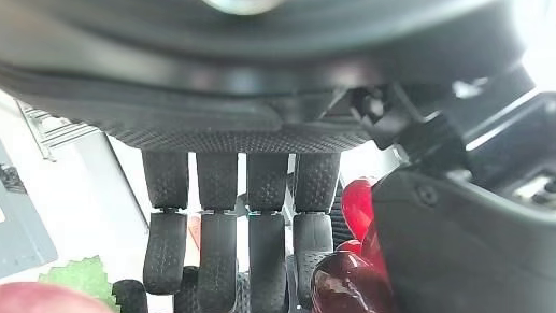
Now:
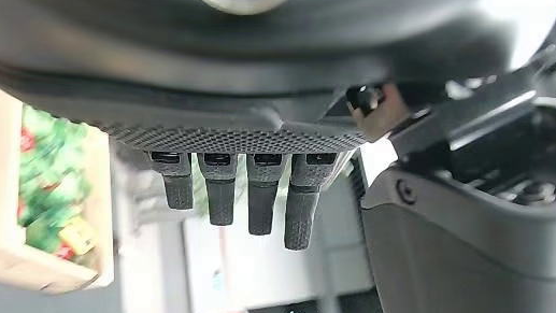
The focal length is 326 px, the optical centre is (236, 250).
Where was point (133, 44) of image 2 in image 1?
on the gripper
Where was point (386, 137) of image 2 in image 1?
on the gripper
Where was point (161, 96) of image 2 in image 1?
on the gripper
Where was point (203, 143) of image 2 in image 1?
on the gripper
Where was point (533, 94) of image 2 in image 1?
on the gripper
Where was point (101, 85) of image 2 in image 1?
on the gripper
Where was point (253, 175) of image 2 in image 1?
moved
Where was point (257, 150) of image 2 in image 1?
on the gripper
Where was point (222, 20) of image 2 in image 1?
on the gripper
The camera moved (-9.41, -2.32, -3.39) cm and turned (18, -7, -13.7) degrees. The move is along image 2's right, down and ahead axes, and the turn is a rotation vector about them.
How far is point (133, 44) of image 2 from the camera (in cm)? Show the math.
Match in image 1: it moves with the camera, so can't triangulate
Depth by eye ≈ 4.5 cm
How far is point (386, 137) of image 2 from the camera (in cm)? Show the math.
Match in image 1: it moves with the camera, so can't triangulate
Depth by eye ≈ 6.2 cm
